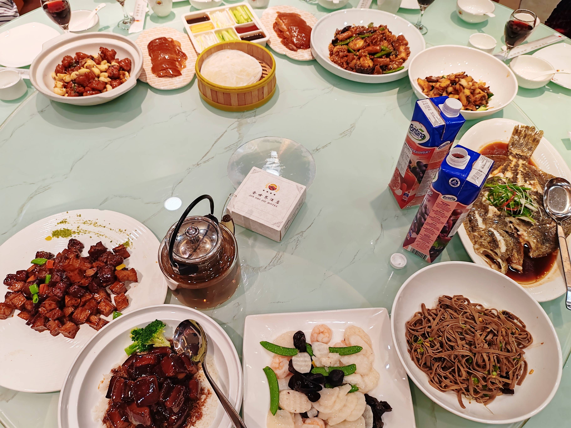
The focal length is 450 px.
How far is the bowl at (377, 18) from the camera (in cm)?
123.6
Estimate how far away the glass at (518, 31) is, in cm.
122.8
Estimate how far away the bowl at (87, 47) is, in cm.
115.4
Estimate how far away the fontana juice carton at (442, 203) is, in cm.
80.9
